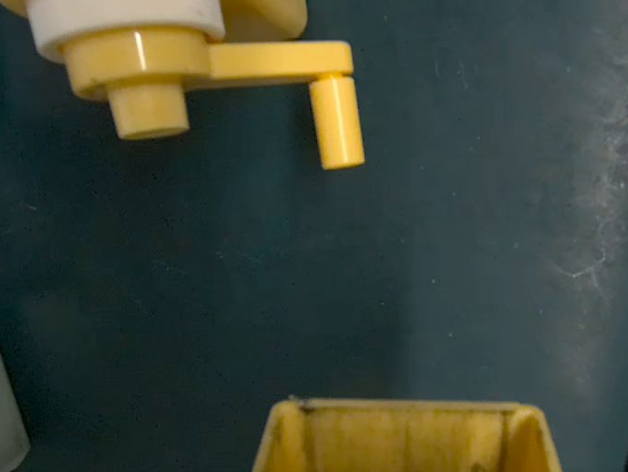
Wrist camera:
Q: Distance of point [165, 330] relative to point [421, 81]? [m]
A: 0.109
Q: Distance of point [366, 118] relative to point [562, 347]? [m]
A: 0.088
Q: Distance of point [474, 372] relative to point [69, 417]? [m]
A: 0.137
